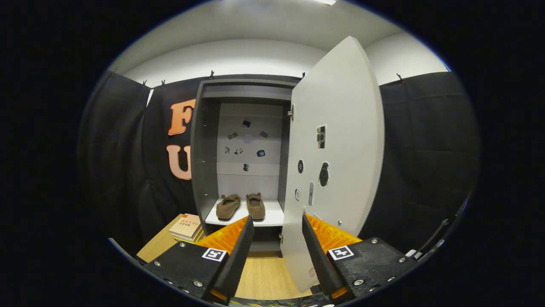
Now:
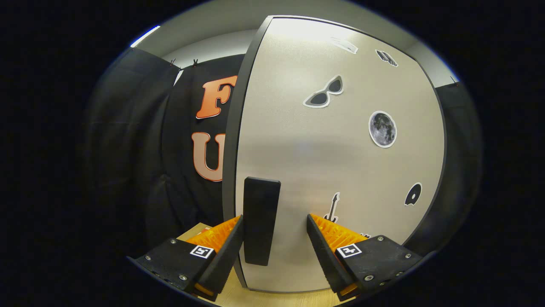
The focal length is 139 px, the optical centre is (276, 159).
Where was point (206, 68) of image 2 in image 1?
[172, 90]
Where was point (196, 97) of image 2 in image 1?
[166, 117]
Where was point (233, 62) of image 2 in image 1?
[191, 85]
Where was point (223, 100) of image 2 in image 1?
[186, 120]
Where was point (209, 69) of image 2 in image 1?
[174, 90]
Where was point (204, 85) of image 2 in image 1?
[172, 106]
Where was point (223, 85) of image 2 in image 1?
[186, 108]
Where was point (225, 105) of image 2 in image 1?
[188, 124]
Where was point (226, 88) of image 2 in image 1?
[188, 110]
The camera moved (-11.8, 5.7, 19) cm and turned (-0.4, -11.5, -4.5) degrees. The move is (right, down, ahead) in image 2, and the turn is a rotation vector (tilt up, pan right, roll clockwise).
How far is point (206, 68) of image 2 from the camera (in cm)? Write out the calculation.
In image 1: (172, 90)
Lens distortion: too large to triangulate
Depth by eye ≈ 76.0 cm
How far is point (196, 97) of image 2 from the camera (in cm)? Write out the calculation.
In image 1: (166, 117)
Lens distortion: too large to triangulate
Depth by eye ≈ 79.6 cm
